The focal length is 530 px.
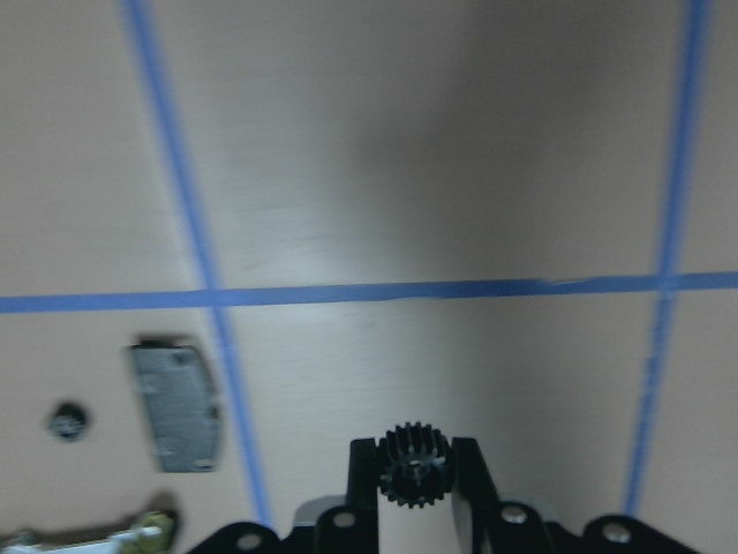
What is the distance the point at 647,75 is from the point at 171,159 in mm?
223

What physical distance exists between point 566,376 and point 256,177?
20.4 centimetres

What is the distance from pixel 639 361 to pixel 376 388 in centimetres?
15.0

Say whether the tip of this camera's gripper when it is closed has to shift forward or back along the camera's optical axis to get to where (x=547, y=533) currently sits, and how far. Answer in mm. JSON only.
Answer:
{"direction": "back", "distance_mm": 52}

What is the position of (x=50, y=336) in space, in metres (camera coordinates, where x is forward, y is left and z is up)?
(0.289, 0.174, -0.031)

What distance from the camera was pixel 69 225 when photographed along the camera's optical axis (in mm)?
265

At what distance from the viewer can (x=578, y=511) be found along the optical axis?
35.0 centimetres

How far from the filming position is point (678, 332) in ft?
0.974

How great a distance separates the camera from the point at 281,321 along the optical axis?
289mm

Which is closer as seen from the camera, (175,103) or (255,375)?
(175,103)

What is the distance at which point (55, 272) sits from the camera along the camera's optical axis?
0.275 metres

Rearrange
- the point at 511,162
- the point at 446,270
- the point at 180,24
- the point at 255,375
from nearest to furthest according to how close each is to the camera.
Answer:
the point at 180,24 → the point at 511,162 → the point at 446,270 → the point at 255,375

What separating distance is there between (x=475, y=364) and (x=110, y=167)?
21.4 cm

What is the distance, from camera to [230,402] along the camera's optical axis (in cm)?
31.0

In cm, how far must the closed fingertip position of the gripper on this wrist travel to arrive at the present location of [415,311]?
13.4

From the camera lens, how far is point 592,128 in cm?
25.1

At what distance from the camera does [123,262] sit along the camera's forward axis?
273mm

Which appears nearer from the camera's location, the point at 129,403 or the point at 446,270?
the point at 446,270

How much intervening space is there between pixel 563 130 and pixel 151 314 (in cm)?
22.8

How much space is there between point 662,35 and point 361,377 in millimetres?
223

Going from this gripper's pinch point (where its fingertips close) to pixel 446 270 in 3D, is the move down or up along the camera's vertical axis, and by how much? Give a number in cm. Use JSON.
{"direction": "up", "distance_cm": 6.2}

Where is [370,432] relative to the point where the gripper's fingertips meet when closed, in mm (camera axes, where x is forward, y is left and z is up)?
(160, 13, -34)

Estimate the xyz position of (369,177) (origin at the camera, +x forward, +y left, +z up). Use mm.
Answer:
(258, 1, 49)

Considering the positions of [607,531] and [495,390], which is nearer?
[607,531]

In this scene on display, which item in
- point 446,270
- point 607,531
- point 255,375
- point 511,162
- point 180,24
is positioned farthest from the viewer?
point 255,375

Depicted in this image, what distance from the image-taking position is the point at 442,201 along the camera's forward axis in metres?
0.264

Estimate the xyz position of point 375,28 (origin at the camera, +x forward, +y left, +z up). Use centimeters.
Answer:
(23.2, -0.1, 10.9)
